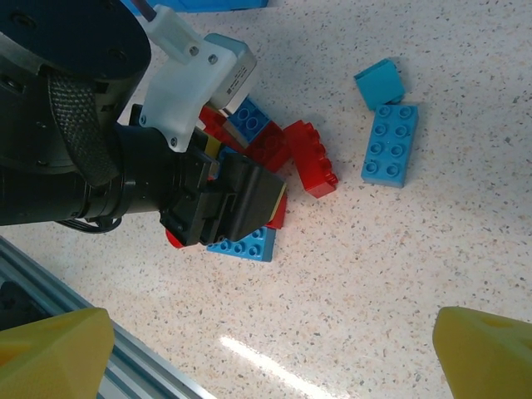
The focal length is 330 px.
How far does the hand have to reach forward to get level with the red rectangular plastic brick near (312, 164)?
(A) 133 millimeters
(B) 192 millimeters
(B) 192 millimeters
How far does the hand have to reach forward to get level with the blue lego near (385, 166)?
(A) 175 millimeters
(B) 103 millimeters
(A) 175 millimeters
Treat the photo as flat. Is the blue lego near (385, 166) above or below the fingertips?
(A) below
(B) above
(B) above
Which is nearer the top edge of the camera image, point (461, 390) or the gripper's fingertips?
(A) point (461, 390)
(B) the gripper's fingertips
(B) the gripper's fingertips
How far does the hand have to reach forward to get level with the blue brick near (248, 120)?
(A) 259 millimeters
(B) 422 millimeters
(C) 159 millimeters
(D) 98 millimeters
(A) 259 millimeters
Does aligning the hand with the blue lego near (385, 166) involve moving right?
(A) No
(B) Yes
(B) Yes
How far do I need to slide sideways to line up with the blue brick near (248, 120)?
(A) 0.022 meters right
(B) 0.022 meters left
(B) 0.022 meters left
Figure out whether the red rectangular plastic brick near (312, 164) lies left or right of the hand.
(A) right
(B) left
(A) right
